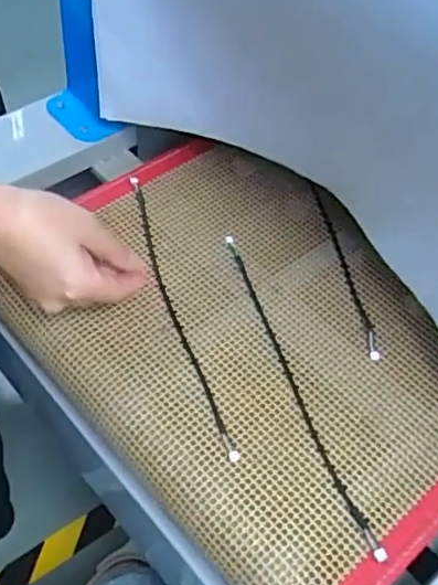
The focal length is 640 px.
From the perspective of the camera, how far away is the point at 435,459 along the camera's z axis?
0.46 metres

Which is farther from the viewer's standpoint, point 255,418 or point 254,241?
point 254,241

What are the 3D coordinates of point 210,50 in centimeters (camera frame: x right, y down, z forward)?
(-0.8, -20.1, 54.6)

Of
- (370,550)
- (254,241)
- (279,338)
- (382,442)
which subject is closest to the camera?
(370,550)

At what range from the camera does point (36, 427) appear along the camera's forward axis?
1033 millimetres

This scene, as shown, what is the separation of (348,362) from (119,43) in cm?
36.2

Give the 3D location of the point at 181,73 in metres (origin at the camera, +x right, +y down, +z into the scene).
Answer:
(-0.034, -0.197, 0.588)

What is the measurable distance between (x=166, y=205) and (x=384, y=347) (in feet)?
0.74

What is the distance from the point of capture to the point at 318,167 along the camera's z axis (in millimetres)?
539

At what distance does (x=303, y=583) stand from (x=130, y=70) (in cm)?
47.7

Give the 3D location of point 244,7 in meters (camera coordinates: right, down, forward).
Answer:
(0.018, -0.207, 0.480)

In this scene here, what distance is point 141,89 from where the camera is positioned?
627 mm

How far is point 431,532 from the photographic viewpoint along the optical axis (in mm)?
426

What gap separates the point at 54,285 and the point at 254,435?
175 millimetres

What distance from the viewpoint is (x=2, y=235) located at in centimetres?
41.6

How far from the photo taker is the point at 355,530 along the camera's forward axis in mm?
416

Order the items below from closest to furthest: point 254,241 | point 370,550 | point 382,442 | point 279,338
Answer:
point 370,550 < point 382,442 < point 279,338 < point 254,241

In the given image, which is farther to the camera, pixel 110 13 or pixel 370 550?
pixel 110 13

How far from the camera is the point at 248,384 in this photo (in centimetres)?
48.0

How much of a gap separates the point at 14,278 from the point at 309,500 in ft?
0.82

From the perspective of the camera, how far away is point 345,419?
1.538 feet

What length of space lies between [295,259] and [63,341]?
209 mm

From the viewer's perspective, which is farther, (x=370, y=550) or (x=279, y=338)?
(x=279, y=338)
